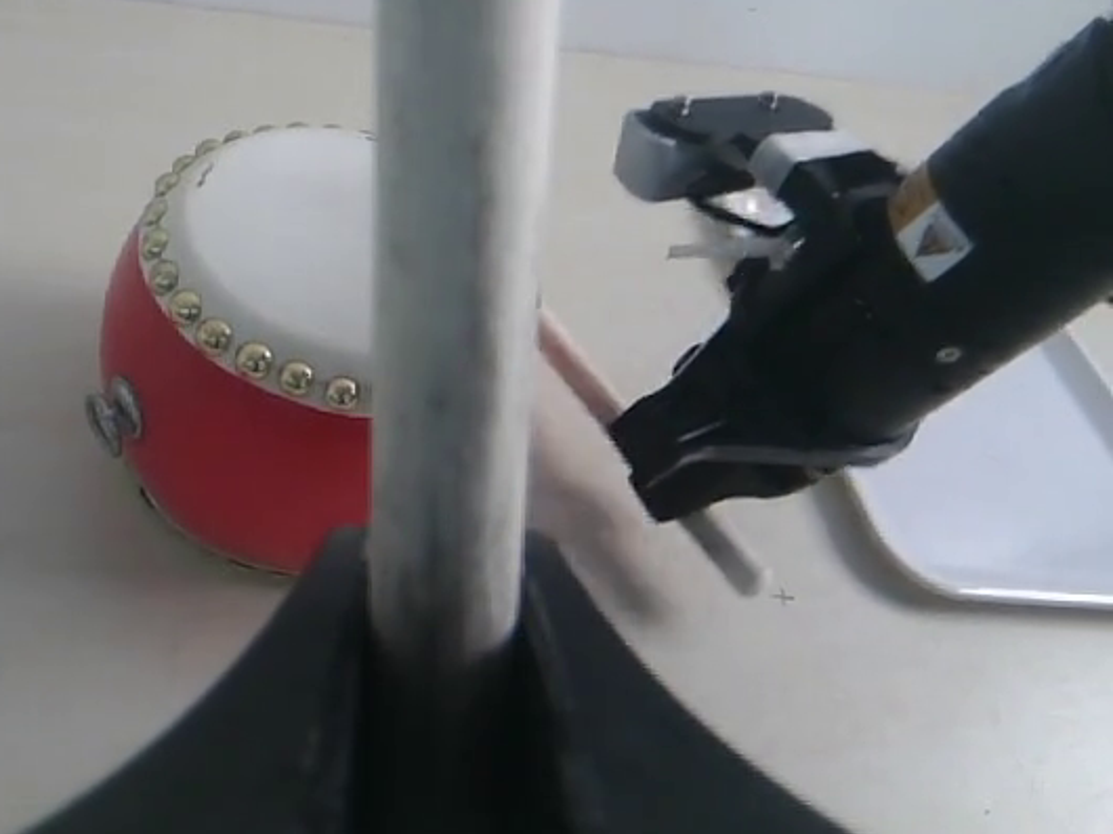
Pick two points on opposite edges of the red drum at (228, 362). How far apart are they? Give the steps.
Actual size ≈ 13.4 cm
Edge pixels: (226, 554), (232, 132)
Size in the image = √((232 - 226)² + (554 - 132)²) = 422 px
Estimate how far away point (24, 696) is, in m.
0.301
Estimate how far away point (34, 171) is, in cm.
45.8
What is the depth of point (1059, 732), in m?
0.398
